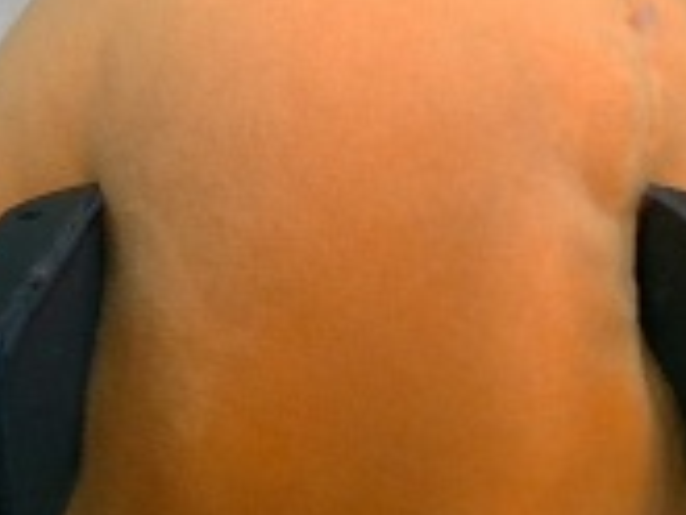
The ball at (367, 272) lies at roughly 0.081 meters from the camera.
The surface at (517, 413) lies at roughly 0.080 meters from the camera.
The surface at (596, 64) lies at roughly 0.090 meters from the camera.
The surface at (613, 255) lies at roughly 0.087 meters from the camera.
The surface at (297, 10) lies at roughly 0.085 meters from the camera.
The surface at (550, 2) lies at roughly 0.092 meters from the camera.
